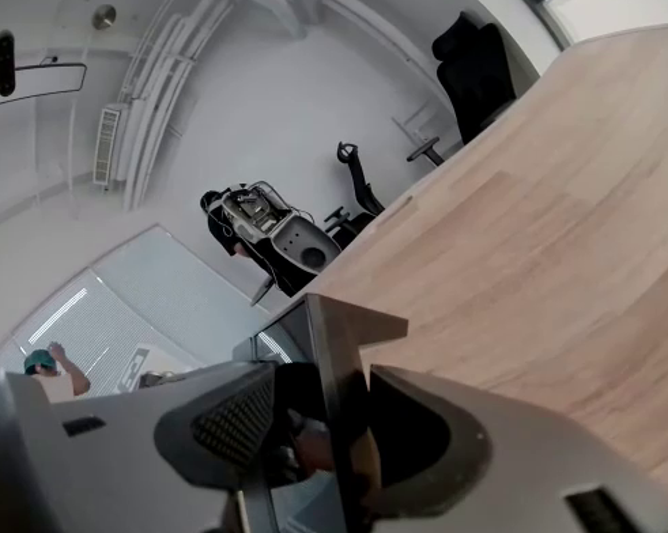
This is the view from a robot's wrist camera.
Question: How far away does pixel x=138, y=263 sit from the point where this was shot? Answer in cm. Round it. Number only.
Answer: 175

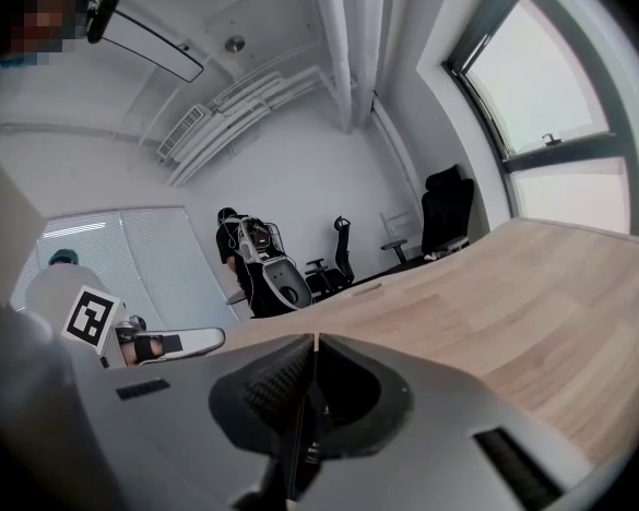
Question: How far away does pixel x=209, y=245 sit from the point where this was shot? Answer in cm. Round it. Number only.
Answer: 241

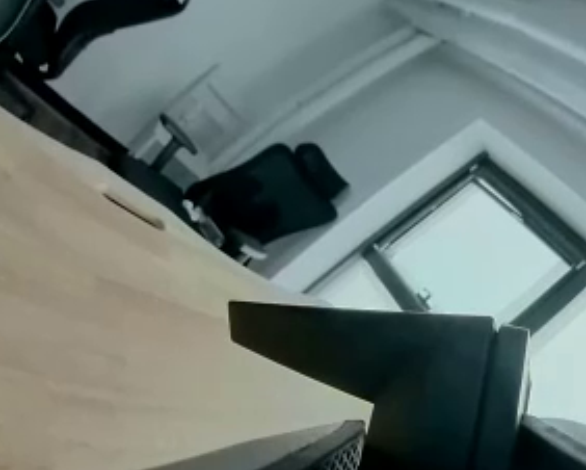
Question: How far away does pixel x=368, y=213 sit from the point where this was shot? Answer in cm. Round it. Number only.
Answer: 161

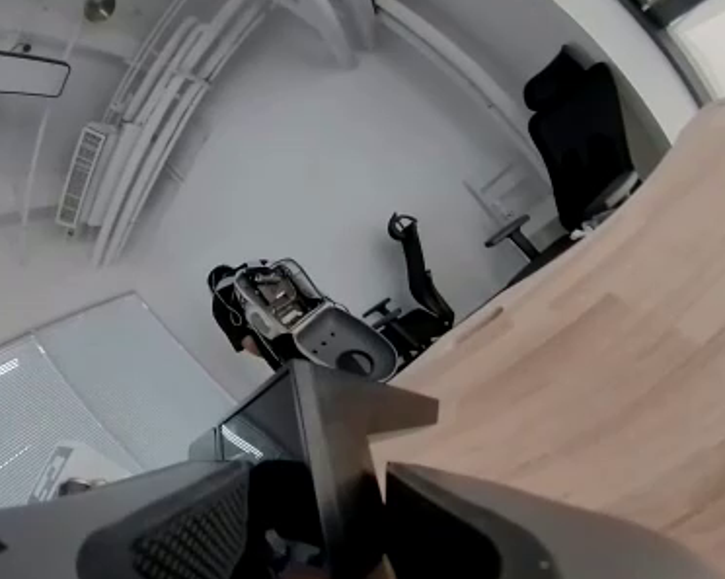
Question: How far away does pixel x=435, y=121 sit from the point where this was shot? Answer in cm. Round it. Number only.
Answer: 190

